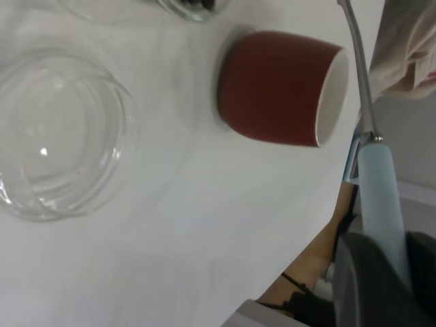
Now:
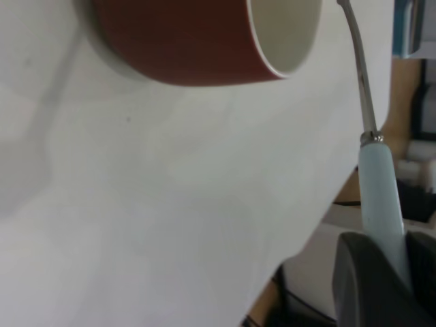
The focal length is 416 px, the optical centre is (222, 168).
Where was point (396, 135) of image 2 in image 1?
[319, 256]
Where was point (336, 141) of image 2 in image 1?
[298, 221]
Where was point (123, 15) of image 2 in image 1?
[239, 89]
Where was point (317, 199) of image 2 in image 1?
[277, 263]
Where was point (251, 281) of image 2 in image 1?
[225, 306]
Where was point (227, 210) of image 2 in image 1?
[229, 239]
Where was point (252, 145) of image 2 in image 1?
[254, 198]
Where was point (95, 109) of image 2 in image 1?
[196, 137]
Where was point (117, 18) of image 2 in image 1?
[234, 90]
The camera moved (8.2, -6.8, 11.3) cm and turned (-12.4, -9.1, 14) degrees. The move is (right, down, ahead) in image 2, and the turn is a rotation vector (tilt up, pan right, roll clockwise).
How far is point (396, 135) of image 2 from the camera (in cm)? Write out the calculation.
Match in image 1: (319, 256)
Lens distortion: small
Corrected for the turn = (319, 256) rotated by (12.4, 9.1, -14) degrees = (398, 132)
Disparity in y = 132 − 135 = -3 px, too small to triangulate
Estimated depth ≈ 419.5 cm
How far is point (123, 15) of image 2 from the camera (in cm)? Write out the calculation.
Match in image 1: (239, 89)
Lens distortion: small
Corrected for the turn = (239, 89) rotated by (12.4, 9.1, -14) degrees = (276, -22)
Disparity in x = 276 − 123 = 153 px
Pixels from centre = 276 − 222 = 54 px
Depth = (focal length × move right − pixels from centre × move ahead) ÷ disparity = (416 × 8.2 − 54 × 11.3) ÷ 153 = (3411.2 − 610.2) ÷ 153 = 2801 ÷ 153 = 18.3 cm
